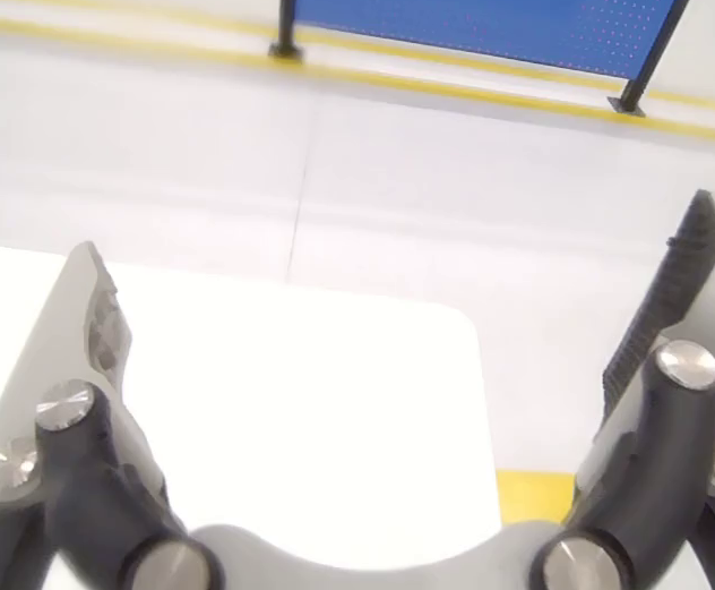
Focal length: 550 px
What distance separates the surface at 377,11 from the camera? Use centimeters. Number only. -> 192.0
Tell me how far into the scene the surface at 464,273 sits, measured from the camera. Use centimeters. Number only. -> 139.6
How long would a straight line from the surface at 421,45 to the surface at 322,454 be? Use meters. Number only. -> 1.963
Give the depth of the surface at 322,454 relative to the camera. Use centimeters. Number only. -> 39.5
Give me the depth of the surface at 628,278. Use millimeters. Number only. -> 1460
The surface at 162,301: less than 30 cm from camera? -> Nope
